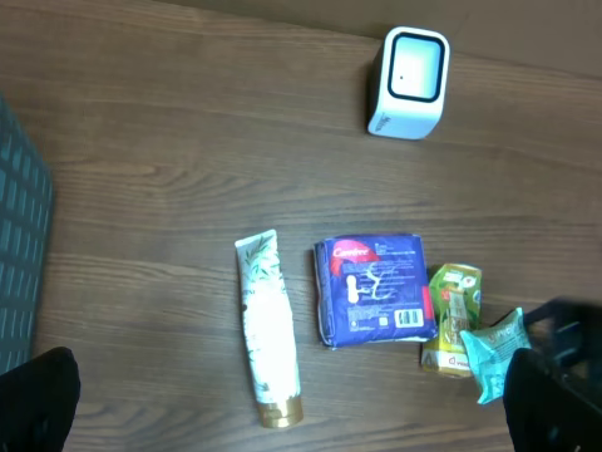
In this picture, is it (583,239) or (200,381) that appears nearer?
(200,381)

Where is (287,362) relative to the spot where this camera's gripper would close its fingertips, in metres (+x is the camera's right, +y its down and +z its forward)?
(-0.010, 0.114, 0.348)

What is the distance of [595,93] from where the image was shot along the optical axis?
2.231ft

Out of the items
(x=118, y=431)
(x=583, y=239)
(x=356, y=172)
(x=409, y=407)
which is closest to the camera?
(x=118, y=431)

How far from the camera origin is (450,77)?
635mm

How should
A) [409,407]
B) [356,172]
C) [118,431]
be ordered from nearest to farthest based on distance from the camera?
[118,431], [409,407], [356,172]

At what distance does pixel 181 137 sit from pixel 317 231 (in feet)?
0.712

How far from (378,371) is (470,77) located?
0.465 meters

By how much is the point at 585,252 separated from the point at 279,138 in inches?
18.59

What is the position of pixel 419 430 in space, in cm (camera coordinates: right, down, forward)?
(14.3, 24.6, 49.4)

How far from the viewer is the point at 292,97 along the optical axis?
57.4 centimetres

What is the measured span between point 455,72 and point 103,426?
0.677 m

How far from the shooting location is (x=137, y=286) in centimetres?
47.2

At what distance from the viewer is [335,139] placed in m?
0.570

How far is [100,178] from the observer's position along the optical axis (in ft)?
1.621

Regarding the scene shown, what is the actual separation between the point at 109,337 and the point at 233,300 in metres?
0.146

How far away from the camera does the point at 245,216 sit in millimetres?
518

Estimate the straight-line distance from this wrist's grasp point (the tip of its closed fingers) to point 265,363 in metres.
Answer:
0.361

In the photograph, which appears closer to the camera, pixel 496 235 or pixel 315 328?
pixel 315 328

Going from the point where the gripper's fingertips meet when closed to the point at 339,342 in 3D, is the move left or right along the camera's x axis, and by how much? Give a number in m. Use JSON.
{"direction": "right", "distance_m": 0.046}

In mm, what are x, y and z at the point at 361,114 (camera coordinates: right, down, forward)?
(87, -159, 588)

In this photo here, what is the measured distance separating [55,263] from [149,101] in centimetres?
23.6

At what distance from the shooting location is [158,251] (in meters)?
0.487

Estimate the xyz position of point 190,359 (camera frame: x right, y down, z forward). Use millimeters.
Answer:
(-128, 154, 464)

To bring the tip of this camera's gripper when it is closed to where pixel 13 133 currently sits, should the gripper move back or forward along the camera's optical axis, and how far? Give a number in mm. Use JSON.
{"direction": "forward", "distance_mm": 249}

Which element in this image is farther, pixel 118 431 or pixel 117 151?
pixel 117 151

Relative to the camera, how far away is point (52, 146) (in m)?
0.492
